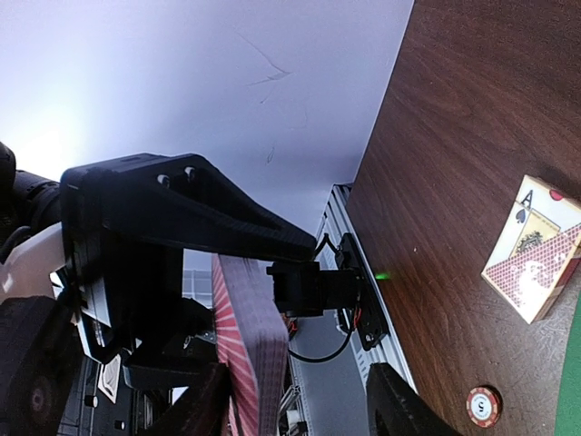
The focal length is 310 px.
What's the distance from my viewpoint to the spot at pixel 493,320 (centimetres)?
roughly 22.4 centimetres

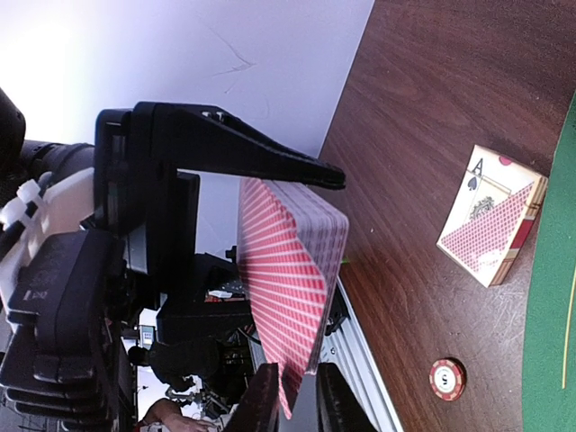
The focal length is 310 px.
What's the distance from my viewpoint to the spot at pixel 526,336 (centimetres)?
roughly 16.4 centimetres

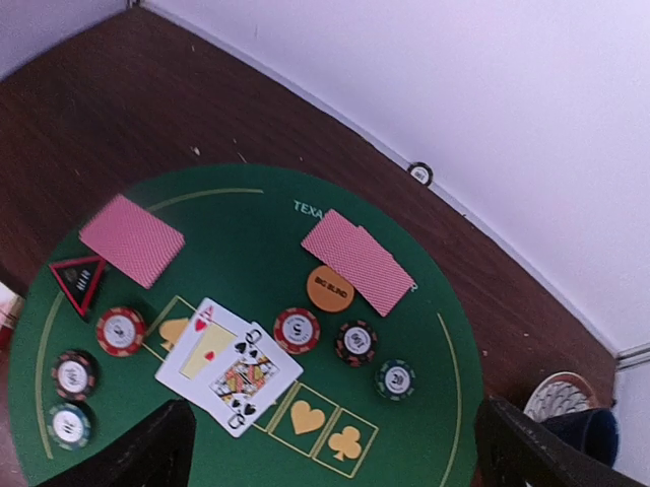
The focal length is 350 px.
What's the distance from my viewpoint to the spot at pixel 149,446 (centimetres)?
roughly 6.9 centimetres

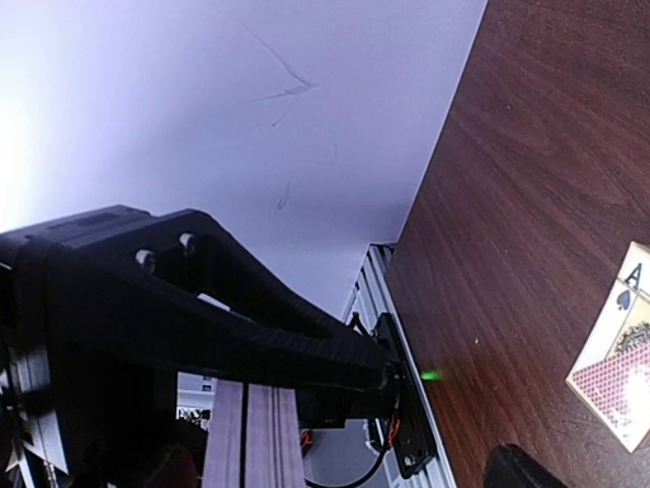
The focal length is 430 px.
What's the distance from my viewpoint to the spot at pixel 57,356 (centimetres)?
roughly 8.8 centimetres

